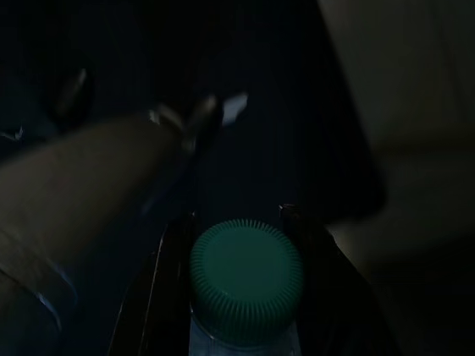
The green ribbed cap lies at roughly 0.08m from the camera.
